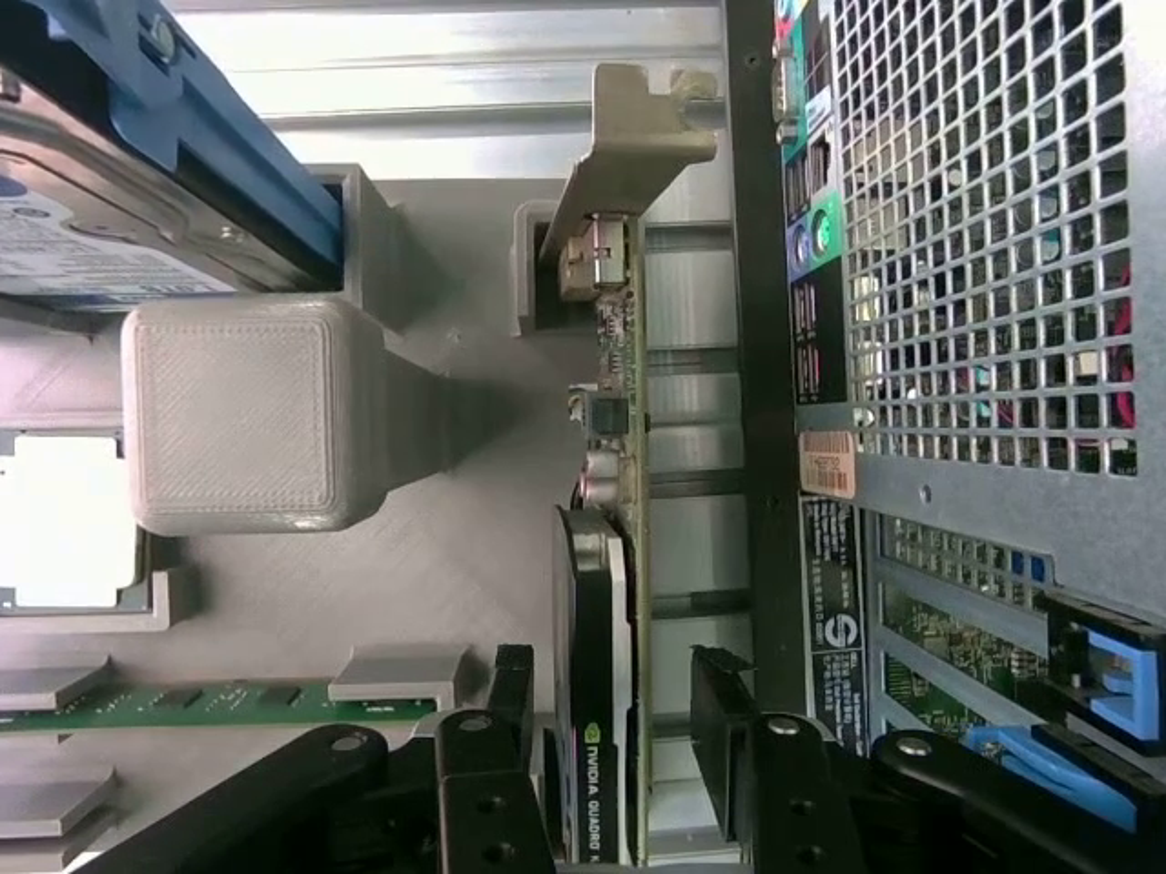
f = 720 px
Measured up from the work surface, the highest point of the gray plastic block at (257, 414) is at 0.144 metres.
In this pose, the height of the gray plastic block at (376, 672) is 0.026 metres.
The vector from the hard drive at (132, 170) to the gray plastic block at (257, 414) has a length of 0.050 metres.
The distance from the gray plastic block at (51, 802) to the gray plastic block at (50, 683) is 0.036 metres.
